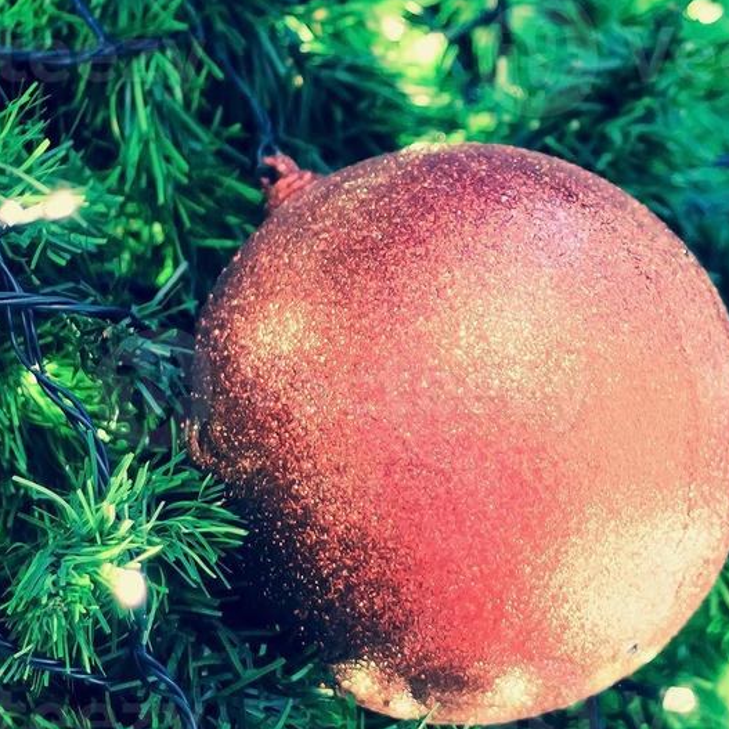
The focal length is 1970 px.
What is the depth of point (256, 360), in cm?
34.4
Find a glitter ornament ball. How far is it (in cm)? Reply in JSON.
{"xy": [473, 426], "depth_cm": 33.4}
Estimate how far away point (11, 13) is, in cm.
37.7
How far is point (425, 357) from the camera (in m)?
0.335
